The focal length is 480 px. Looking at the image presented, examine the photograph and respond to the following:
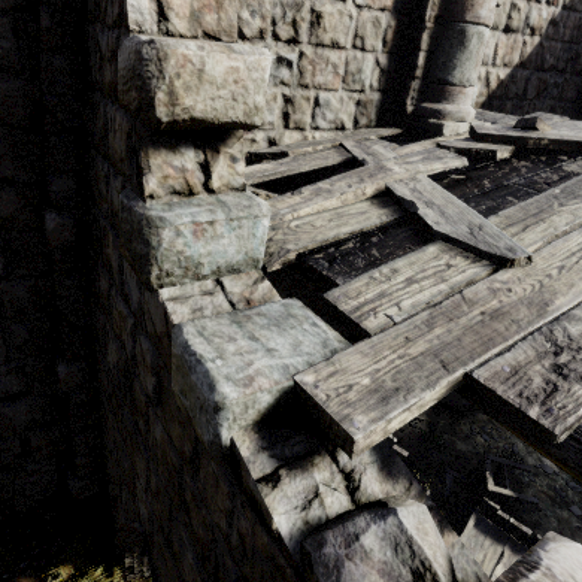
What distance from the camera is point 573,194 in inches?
153

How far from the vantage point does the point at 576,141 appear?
16.6ft

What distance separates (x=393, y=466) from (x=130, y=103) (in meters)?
2.55

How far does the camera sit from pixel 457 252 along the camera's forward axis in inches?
129

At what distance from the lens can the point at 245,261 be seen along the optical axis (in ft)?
10.6

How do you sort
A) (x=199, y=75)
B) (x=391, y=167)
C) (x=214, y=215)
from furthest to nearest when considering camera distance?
(x=391, y=167), (x=214, y=215), (x=199, y=75)

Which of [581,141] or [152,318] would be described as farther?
[581,141]

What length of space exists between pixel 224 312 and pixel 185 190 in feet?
2.80

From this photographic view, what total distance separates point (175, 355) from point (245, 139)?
3.42m

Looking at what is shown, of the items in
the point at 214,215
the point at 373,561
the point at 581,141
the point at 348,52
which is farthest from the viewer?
the point at 348,52

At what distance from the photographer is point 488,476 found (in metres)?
6.38

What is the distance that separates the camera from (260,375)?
235 centimetres

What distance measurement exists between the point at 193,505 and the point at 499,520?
15.4 ft

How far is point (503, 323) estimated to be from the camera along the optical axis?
106 inches

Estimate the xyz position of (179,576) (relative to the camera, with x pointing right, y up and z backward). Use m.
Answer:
(-0.75, -1.92, -3.41)

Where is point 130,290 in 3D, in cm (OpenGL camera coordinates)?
(-116, 2, -348)

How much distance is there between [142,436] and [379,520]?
2385 mm

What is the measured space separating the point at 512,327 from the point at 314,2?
4.27m

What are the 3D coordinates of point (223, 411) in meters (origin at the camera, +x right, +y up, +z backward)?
(-0.31, -0.55, -2.27)

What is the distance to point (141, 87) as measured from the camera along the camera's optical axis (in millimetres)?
2680

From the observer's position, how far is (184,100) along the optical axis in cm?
272

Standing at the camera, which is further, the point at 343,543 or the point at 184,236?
the point at 184,236
